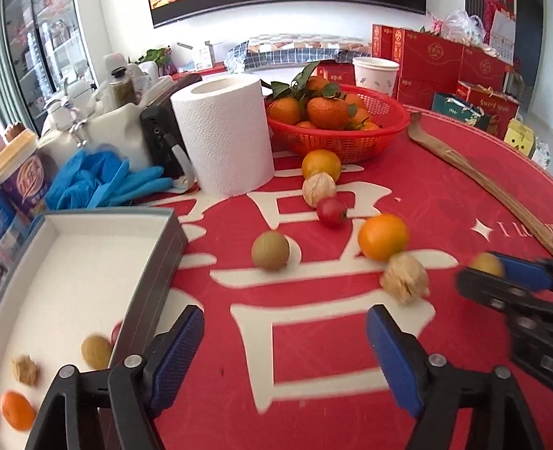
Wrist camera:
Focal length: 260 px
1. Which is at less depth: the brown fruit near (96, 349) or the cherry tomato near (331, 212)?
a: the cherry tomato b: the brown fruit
b
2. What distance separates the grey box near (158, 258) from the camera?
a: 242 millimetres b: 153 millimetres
b
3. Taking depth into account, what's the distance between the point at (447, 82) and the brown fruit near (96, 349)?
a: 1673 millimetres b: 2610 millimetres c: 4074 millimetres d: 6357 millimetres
a
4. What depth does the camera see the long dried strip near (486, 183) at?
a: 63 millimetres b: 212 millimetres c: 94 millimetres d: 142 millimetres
b
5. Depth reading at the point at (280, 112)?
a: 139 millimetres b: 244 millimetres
b
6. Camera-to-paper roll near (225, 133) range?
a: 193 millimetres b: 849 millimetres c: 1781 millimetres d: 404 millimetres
a
